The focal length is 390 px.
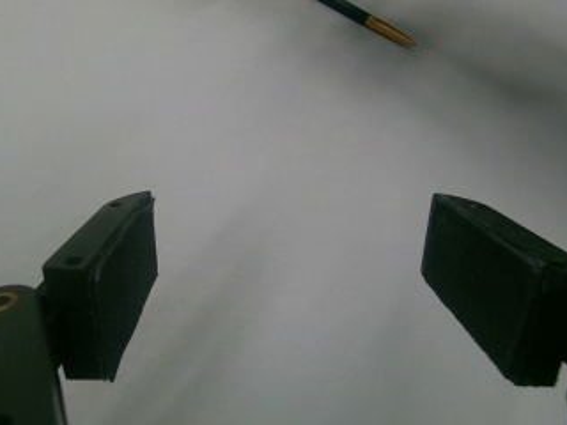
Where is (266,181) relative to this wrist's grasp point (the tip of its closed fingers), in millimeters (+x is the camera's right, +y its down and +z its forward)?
(-10, -18, 86)

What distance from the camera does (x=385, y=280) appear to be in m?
0.19

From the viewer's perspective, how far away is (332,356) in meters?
0.16

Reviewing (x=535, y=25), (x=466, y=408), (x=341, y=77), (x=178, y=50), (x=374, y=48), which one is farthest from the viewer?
(x=535, y=25)

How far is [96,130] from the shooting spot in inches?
7.32

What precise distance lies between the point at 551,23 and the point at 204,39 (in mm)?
310

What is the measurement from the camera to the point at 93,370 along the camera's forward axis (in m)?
0.07

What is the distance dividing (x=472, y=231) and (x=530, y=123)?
23.9cm

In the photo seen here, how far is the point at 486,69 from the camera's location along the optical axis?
29.7 centimetres

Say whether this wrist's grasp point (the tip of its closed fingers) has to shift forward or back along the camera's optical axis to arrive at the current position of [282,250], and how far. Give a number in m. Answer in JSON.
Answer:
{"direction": "forward", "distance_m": 0.069}

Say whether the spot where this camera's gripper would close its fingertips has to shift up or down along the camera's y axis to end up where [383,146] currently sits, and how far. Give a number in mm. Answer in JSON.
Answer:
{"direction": "up", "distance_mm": 41}

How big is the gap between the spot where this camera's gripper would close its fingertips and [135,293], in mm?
47

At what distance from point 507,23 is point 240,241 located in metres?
0.31

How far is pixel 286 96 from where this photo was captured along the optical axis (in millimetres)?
232

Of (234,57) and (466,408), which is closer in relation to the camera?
(466,408)

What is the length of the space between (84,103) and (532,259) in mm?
201

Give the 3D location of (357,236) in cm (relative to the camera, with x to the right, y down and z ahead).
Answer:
(3.6, 1.2, 19.6)

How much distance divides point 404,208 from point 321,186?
0.155 ft

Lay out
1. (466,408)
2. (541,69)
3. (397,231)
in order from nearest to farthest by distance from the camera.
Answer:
1. (466,408)
2. (397,231)
3. (541,69)

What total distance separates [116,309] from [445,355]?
0.15 metres

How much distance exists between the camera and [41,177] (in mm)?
166

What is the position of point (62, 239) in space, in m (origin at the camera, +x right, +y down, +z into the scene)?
(-0.092, 0.011, 0.153)

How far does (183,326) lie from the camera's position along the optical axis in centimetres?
15.1

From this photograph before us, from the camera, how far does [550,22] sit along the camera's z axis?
1.162ft

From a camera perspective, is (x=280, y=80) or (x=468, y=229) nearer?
(x=468, y=229)

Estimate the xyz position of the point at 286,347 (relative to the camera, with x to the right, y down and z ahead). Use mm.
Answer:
(1, 56, 159)

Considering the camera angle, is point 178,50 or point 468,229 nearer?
point 468,229
